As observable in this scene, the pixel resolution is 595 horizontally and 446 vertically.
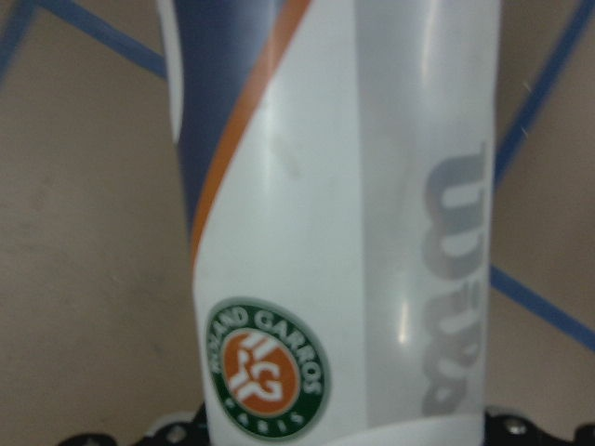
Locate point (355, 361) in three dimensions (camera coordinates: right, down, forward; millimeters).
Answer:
(10, 25, 78)

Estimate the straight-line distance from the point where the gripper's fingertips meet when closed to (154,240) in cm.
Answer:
11.8

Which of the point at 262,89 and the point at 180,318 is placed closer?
the point at 262,89

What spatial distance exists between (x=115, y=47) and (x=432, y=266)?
0.657 ft

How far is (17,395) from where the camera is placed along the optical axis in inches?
8.87

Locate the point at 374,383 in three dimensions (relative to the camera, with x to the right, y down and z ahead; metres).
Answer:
(0.014, 0.029, 0.079)

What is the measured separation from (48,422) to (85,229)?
0.106 m

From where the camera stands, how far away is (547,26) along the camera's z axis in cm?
22.9

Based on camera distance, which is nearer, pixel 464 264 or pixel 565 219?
pixel 464 264

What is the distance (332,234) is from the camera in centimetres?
7.3

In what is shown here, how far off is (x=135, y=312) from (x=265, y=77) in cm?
19.0

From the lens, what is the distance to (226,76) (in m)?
0.071

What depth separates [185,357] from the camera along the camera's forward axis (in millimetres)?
231

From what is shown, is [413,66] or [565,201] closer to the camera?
[413,66]

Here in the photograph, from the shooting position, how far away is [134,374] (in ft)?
0.752

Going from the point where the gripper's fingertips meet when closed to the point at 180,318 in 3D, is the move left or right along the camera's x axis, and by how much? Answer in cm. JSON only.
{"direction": "left", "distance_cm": 7.5}

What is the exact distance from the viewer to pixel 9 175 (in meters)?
0.214

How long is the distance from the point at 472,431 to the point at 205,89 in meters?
0.091

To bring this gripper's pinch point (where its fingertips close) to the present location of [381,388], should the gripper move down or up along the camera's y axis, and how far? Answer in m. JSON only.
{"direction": "up", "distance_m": 0.027}

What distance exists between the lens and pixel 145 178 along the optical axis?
0.720 ft

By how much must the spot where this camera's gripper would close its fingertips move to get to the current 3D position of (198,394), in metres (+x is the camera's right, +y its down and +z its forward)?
(-0.066, 0.034, 0.073)

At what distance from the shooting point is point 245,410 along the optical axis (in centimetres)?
8.6

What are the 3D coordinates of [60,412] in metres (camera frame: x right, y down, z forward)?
(-0.126, 0.100, 0.228)

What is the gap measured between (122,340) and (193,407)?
5.3cm

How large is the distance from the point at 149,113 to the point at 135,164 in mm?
27
